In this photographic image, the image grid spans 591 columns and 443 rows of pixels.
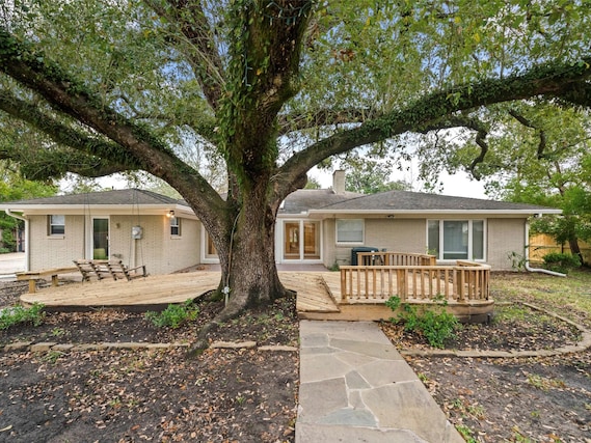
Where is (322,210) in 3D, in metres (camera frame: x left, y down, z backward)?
(-1.06, -0.44, -10.60)

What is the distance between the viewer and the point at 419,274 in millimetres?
7789

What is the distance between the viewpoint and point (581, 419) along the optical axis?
250 centimetres

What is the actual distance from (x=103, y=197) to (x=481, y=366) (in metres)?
12.1

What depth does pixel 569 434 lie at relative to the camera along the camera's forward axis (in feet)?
7.52

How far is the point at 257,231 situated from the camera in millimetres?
5010

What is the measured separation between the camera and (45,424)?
97.2 inches

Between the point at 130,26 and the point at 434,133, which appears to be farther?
the point at 434,133

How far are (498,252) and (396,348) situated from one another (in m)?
9.76

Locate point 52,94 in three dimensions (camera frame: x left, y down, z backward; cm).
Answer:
(337, -176, -374)

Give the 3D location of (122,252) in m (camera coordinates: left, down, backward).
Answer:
(6.37, 1.15, -9.90)

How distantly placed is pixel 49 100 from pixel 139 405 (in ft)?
13.8

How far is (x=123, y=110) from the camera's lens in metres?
5.49

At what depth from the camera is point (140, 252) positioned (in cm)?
992

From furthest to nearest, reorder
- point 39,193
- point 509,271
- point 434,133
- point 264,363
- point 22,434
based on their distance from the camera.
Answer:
1. point 39,193
2. point 509,271
3. point 434,133
4. point 264,363
5. point 22,434

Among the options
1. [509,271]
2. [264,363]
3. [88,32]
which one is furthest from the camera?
[509,271]

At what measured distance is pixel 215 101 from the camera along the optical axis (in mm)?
5568

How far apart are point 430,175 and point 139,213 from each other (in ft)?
33.8

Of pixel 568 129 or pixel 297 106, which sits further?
pixel 568 129

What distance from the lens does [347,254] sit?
11.3 metres

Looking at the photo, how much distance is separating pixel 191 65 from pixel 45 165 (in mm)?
4047

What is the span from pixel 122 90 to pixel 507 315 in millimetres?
8571
